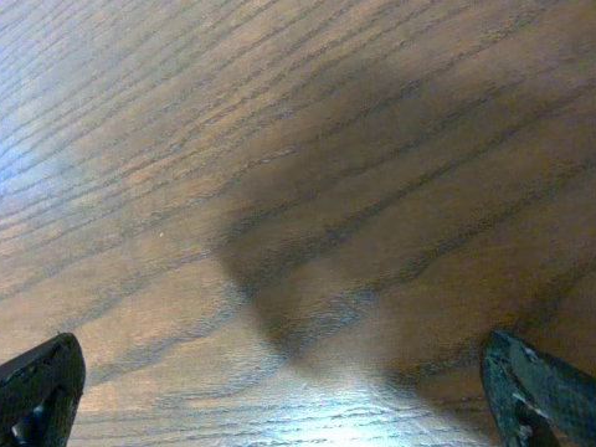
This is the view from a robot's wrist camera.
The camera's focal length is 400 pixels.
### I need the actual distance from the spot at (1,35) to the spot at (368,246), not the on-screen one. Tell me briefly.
Looks like 22.5 cm.

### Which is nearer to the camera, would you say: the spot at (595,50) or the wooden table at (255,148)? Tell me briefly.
Should be the spot at (595,50).

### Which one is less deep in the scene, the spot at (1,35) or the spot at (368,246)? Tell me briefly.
the spot at (368,246)

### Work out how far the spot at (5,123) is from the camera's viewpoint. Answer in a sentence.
It's roughly 19.4 cm from the lens.

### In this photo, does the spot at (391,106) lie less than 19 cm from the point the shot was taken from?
Yes

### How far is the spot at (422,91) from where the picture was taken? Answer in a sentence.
I'd estimate 11.4 cm.

